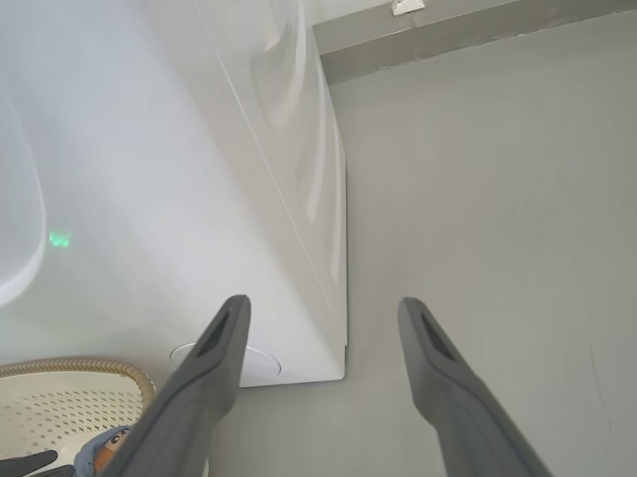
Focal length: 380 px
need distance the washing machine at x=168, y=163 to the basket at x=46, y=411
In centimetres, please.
38.4

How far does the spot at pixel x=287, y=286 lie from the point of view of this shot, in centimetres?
24.6

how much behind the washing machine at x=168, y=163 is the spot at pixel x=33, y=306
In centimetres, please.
10.0

